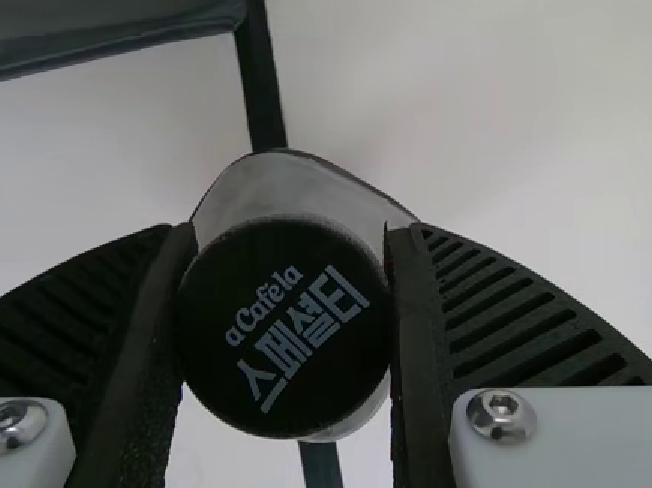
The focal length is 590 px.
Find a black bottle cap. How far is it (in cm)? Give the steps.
Location: (284, 312)
Edge pixels: (277, 436), (288, 217)
Size in the image = sqrt((288 - 277)^2 + (436 - 217)^2) = 219 px
Physical size: about 3.7 cm
Distance from the camera = focal length * physical size / size in the image = 590 * 3.7 / 219 = 10.0 cm
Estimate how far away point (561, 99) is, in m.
0.307
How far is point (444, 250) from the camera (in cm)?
10.6
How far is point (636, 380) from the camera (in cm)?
7.4
